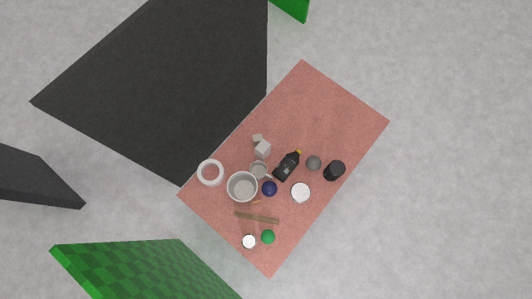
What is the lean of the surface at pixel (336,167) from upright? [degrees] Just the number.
90

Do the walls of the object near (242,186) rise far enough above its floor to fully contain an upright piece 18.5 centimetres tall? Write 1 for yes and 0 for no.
0

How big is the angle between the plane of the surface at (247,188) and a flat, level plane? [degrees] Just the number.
1

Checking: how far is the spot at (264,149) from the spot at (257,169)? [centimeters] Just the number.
13.7

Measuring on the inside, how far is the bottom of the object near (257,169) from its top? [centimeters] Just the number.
5.7

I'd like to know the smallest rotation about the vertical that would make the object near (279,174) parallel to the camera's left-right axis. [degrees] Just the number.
51

